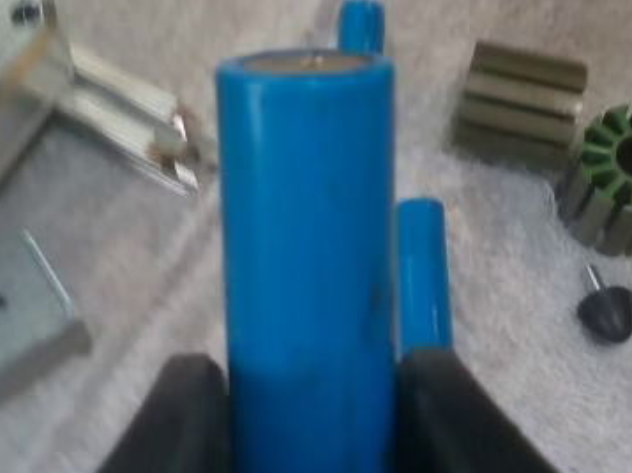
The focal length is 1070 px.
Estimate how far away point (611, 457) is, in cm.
35.0
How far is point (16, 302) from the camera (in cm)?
35.3
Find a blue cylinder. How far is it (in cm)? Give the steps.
Location: (304, 115)
Endpoints: (225, 278), (389, 278)
Size in pixels = 389 - 225 = 164 px
Actual size ≈ 1.4 cm
Depth = focal length · actual size / size in pixels = 1070 · 1.4 / 164 = 9.1 cm
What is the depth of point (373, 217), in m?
0.089
